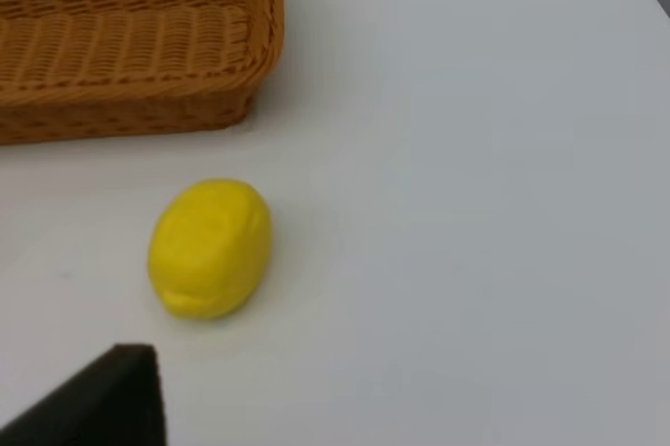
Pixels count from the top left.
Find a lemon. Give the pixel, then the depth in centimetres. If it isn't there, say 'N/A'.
208,247, 40.3 cm

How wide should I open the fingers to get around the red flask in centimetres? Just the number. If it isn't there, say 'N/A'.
N/A

